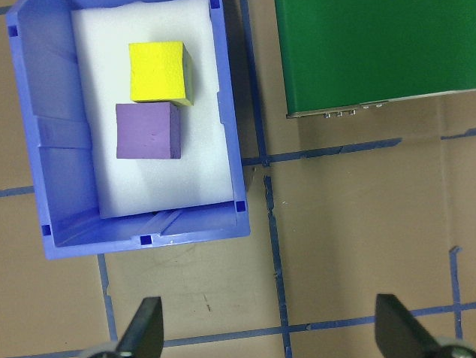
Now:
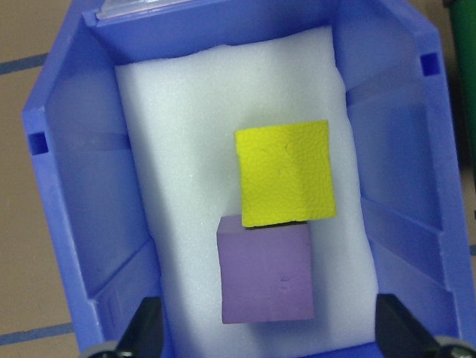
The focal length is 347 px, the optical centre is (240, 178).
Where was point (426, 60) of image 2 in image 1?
[211, 0]
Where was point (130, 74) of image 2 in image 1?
[79, 16]
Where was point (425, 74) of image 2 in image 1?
[212, 7]
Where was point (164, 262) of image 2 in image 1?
[95, 139]
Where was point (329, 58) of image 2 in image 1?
[205, 13]
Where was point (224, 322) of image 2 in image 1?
[118, 157]
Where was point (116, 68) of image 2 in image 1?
[71, 11]
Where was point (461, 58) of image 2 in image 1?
[275, 14]
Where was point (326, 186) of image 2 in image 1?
[179, 79]
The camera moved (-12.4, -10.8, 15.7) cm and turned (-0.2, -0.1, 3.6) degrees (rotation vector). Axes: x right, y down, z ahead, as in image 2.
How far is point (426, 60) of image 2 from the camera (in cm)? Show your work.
Same point in image 1: (211, 0)
Lens distortion: small
With the camera's turn undone = (211, 0) rotated by (0.2, 0.1, -3.6) degrees = (200, 1)
Shift in x = 200 - 426 = -226 px
Pixels from centre = 200 - 240 = -40 px
Depth = (focal length × move right - pixels from centre × move ahead) / shift = (347 × (-12.4) - (-40) × 15.7) / (-226) = (-4302.8 - (-628)) / (-226) = -3674.8 / (-226) = 16.3 cm
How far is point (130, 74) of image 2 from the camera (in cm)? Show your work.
Same point in image 1: (79, 16)
Lens distortion: small
With the camera's turn undone = (79, 16) rotated by (0.2, 0.1, -3.6) degrees = (70, 25)
Shift in x = 70 - 130 = -60 px
Pixels from centre = 70 - 240 = -170 px
Depth = (focal length × move right - pixels from centre × move ahead) / shift = (347 × (-12.4) - (-170) × 15.7) / (-60) = (-4302.8 - (-2669)) / (-60) = -1633.8 / (-60) = 27.2 cm
